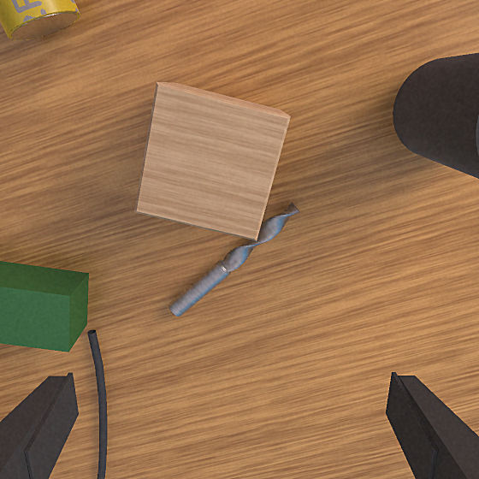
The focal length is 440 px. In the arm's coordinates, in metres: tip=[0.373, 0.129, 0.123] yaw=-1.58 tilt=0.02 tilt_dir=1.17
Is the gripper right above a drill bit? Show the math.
Drill bit: at (228, 263)
Where the gripper would land: (237, 266)
Offset right in the picture ≈ -0.004 m
Offset up in the picture ≈ 0.001 m
Picture right, in the arm's axes = (cos(yaw), sin(yaw)) = (cos(-1.58), sin(-1.58)) = (-0.009, -1.000)
Picture up, in the arm's axes = (-sin(yaw), cos(yaw)) = (1.000, -0.009)
Move = offset right × picture right + offset up × picture up = -0.004 × (-0.009, -1.000) + 0.001 × (1.000, -0.009) = (0.001, 0.004) m
Goal = tip + move = (0.373, 0.129) + (0.001, 0.004) = (0.374, 0.133) m
Length of the move = √(0.001² + 0.004²) = 0.004 m
Lined up (within 0.02 m)? 0.004 < 0.02, so yes
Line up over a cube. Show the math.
Cube: at (209, 160)
Where the gripper would land: (237, 266)
Offset right in the picture ≈ -0.008 m
Offset up in the picture ≈ 0.052 m
Picture right, in the arm's axes = (cos(yaw), sin(yaw)) = (cos(-1.58), sin(-1.58)) = (-0.009, -1.000)
Picture up, in the arm's axes = (-sin(yaw), cos(yaw)) = (1.000, -0.009)
Move = offset right × picture right + offset up × picture up = -0.008 × (-0.009, -1.000) + 0.052 × (1.000, -0.009) = (0.052, 0.008) m
Goal = tip + move = (0.373, 0.129) + (0.052, 0.008) = (0.425, 0.137) m
Length of the move = √(0.052² + 0.008²) = 0.053 m
Lined up to begin with (within 0.02 m)? 0.053 ≥ 0.02, so no
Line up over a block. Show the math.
Block: at (42, 306)
Where the gripper would land: (237, 266)
Offset right in the picture ≈ -0.080 m
Offset up in the picture ≈ -0.011 m
Picture right, in the arm's axes = (cos(yaw), sin(yaw)) = (cos(-1.58), sin(-1.58)) = (-0.009, -1.000)
Picture up, in the arm's axes = (-sin(yaw), cos(yaw)) = (1.000, -0.009)
Move = offset right × picture right + offset up × picture up = -0.080 × (-0.009, -1.000) + (-0.011) × (1.000, -0.009) = (-0.010, 0.080) m
Goal = tip + move = (0.373, 0.129) + (-0.010, 0.080) = (0.363, 0.209) m
Length of the move = √((-0.010)² + 0.080²) = 0.081 m
Lined up to begin with (within 0.02 m)? 0.081 ≥ 0.02, so no
